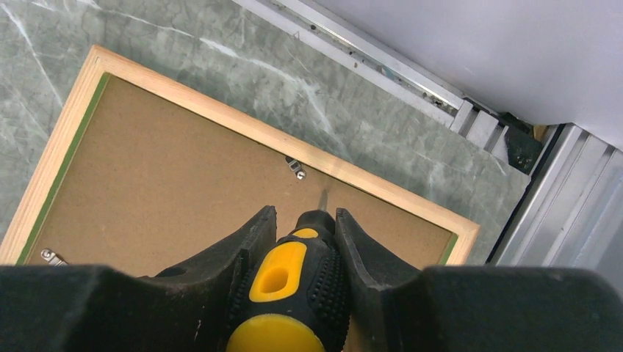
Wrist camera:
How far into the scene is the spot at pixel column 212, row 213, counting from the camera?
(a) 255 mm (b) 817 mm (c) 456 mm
(a)
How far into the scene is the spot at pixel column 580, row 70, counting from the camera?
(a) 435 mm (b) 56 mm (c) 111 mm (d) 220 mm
(d)
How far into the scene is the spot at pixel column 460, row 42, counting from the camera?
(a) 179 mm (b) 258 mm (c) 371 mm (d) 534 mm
(b)
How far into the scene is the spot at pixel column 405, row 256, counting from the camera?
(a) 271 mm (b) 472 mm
(a)
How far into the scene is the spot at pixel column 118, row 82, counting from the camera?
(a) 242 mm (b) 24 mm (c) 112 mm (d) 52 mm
(a)
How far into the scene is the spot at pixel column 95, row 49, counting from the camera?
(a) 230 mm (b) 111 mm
(a)
